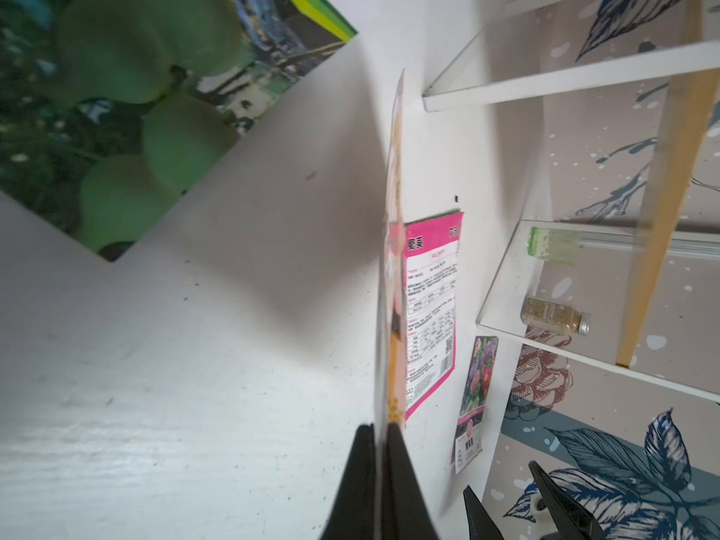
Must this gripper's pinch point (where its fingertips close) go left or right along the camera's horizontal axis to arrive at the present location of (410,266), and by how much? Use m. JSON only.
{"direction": "right", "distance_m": 0.036}

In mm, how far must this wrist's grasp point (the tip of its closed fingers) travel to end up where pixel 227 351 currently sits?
82

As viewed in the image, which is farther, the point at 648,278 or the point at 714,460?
the point at 714,460

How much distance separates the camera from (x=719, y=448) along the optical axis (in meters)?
0.501

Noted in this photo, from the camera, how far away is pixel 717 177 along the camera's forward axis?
532mm

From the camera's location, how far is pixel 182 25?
0.354 feet

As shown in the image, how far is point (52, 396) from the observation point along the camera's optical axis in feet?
0.335

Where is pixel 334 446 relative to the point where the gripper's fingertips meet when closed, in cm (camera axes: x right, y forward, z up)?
(-2.3, 11.7, -6.5)

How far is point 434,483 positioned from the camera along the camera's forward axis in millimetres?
374

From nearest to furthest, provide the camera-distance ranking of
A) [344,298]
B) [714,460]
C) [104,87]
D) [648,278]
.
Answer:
[104,87] → [344,298] → [648,278] → [714,460]

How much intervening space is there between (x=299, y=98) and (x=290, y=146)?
0.022m

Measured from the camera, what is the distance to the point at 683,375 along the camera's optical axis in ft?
1.840

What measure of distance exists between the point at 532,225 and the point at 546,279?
0.315 metres

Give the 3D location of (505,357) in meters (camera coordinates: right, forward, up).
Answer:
(0.278, 0.562, -0.156)

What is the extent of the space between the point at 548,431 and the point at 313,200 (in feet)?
2.453

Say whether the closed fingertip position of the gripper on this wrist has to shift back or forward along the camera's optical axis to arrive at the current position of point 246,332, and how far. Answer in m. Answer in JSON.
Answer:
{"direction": "forward", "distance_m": 0.053}

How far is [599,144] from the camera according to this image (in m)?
0.577

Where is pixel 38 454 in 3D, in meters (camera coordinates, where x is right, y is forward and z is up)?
(-0.100, 0.102, -0.054)

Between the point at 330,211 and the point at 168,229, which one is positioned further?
the point at 330,211

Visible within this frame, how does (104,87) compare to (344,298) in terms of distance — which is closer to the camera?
(104,87)

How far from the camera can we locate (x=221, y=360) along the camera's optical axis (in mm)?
141

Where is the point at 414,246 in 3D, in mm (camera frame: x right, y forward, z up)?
(45, 246, 18)

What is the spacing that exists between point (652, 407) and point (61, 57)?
2.879 ft

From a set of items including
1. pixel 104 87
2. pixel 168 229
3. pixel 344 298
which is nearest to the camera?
pixel 104 87

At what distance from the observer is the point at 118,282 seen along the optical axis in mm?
109

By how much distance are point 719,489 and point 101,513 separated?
2.758 feet

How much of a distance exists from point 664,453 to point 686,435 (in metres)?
0.048
